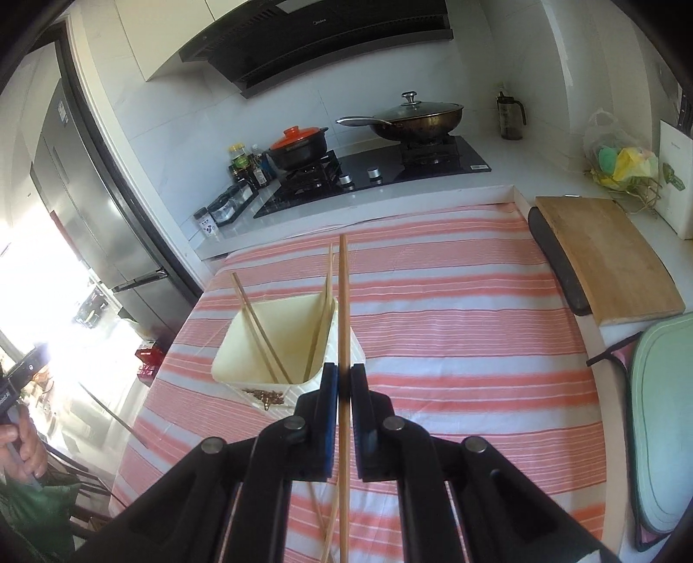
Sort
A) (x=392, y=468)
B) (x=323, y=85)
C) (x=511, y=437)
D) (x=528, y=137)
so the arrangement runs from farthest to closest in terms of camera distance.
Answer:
(x=323, y=85) > (x=528, y=137) > (x=511, y=437) > (x=392, y=468)

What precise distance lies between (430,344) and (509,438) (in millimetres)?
177

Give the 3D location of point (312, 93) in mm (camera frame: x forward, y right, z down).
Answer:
(881, -124, -881)

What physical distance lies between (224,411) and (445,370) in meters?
0.367

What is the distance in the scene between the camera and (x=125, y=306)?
4.317 feet

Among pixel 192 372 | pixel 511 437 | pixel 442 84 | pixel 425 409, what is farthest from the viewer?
pixel 442 84

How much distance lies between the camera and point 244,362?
347mm

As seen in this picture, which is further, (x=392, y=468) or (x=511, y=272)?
(x=511, y=272)

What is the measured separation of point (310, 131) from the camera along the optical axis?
2.570 ft

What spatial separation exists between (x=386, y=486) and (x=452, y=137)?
0.872 metres

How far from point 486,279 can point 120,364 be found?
3406 mm

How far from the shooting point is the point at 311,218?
2.285 feet

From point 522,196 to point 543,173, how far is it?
0.182 m

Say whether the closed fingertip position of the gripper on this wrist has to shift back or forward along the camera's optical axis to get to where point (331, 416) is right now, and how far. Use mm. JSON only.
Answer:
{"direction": "back", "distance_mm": 45}

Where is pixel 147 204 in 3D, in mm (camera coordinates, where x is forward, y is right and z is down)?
(668, -644, -317)

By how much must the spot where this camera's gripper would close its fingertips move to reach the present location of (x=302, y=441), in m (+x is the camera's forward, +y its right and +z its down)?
(-0.055, -0.014, 0.008)

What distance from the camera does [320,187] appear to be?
82.2 centimetres

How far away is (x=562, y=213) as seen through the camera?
34.9 centimetres

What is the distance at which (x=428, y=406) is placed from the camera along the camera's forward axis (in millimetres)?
308

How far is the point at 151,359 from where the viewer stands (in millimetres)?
1513

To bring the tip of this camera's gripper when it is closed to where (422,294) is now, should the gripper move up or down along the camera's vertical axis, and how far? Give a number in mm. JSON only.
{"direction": "up", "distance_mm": 45}

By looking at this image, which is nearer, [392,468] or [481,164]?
[392,468]

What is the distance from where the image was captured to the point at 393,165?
2.527ft

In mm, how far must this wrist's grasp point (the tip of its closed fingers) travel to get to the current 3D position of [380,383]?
246

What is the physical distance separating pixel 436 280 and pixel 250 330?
1.047ft

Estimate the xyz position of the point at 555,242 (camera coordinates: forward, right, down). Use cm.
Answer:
(33.5, 36.0, -9.7)

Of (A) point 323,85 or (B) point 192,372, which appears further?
(A) point 323,85
